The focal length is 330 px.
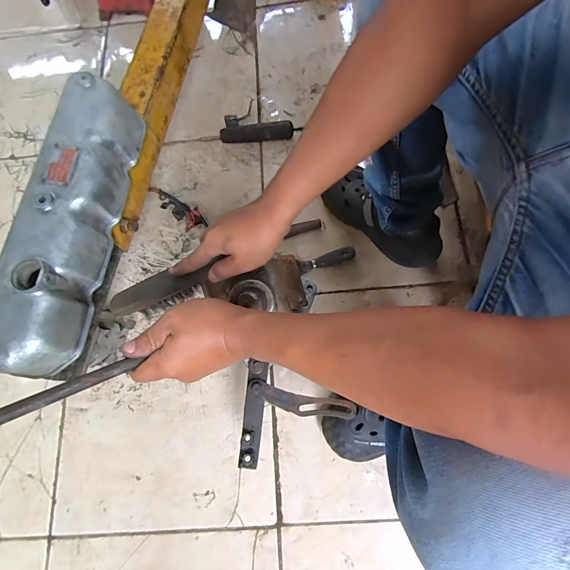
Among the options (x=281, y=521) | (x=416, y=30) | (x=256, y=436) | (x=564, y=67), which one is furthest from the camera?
(x=281, y=521)

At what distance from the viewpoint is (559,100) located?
306mm

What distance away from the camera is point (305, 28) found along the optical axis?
2.726ft

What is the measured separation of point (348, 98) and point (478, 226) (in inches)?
19.80

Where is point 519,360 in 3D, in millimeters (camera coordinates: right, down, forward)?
(116, 38, 159)

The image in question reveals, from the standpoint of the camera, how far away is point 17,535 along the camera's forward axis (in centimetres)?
54.1

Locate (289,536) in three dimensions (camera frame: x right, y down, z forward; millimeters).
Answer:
(8, 417, 526)

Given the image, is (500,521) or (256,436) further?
(256,436)

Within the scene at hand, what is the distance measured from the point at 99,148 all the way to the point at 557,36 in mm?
579

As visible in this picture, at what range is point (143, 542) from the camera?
53.2 cm

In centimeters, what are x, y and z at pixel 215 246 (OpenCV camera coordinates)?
(-7.7, -4.3, 37.2)

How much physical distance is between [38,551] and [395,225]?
80.0 cm

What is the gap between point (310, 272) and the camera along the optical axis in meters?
0.67

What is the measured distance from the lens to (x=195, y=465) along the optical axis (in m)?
0.57

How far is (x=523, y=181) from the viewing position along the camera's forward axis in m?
0.31

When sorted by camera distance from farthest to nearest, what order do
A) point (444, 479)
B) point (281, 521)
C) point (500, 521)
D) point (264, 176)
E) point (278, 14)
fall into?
point (278, 14) → point (264, 176) → point (281, 521) → point (444, 479) → point (500, 521)

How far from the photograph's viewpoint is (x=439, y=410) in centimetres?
17.5

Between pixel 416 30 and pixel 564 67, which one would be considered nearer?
pixel 416 30

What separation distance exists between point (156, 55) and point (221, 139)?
0.19 m

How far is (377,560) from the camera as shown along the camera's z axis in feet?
1.65

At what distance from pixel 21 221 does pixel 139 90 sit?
327 millimetres

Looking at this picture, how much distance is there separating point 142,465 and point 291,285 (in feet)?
1.35

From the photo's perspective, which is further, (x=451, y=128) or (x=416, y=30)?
(x=451, y=128)
